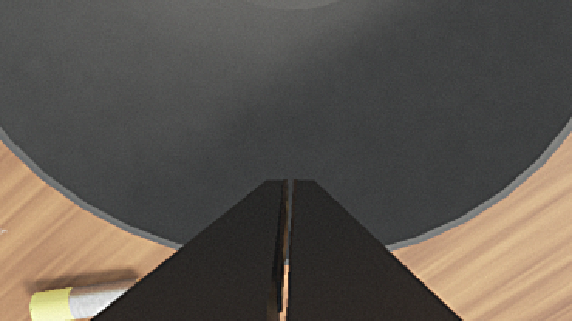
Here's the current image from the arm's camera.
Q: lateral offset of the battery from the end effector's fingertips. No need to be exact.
Left by 4 in
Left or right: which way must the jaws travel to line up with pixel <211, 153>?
Left
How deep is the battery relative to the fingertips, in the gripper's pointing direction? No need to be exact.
About 6 in
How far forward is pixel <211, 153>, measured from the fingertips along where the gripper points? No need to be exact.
About 5 in
